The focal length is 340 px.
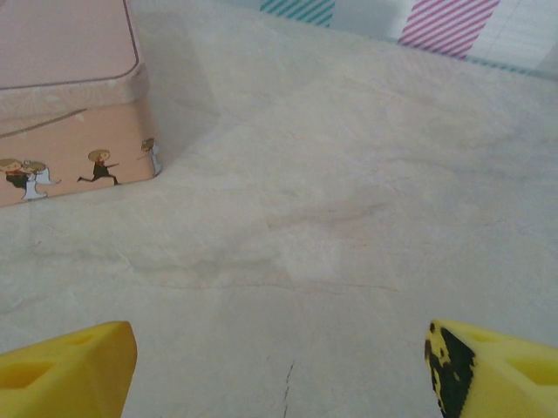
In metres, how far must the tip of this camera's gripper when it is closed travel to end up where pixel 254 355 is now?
0.109

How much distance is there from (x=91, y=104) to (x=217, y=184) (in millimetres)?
97

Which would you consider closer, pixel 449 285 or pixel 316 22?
pixel 449 285

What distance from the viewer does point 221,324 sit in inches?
7.76

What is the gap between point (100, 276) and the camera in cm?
20.3

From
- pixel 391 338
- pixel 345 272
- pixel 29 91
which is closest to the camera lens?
pixel 29 91

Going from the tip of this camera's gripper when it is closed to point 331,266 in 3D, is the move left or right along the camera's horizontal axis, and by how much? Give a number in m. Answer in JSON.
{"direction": "right", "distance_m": 0.036}

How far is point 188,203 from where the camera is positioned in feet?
0.786

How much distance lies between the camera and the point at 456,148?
31.3 centimetres

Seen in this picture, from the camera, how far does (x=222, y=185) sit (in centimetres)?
25.2

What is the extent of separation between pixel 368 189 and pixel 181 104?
173 mm

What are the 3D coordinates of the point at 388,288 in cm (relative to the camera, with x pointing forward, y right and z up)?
(22.4, 7.4, -5.2)

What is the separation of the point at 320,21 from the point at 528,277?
1.159 feet

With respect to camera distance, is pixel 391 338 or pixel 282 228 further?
pixel 282 228

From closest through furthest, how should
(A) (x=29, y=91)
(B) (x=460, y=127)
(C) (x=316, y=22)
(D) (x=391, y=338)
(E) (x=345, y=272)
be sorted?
(A) (x=29, y=91) < (D) (x=391, y=338) < (E) (x=345, y=272) < (B) (x=460, y=127) < (C) (x=316, y=22)

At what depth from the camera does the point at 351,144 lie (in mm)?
295

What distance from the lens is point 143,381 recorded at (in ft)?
0.576

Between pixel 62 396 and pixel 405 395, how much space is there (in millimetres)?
182

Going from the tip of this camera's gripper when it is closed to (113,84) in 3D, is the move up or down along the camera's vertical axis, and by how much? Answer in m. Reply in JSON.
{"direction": "up", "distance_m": 0.101}

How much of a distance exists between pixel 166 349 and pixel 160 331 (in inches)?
0.42

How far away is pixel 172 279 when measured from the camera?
20.8 cm

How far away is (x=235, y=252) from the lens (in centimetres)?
22.4

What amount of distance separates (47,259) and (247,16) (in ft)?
1.090

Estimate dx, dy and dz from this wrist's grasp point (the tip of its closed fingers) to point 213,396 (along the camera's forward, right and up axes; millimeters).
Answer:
(84, -34, -62)

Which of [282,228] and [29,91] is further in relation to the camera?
[282,228]

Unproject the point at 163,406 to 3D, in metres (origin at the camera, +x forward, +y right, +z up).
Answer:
(0.171, -0.056, -0.099)

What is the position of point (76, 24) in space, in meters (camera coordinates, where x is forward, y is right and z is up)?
(0.197, -0.115, 0.108)
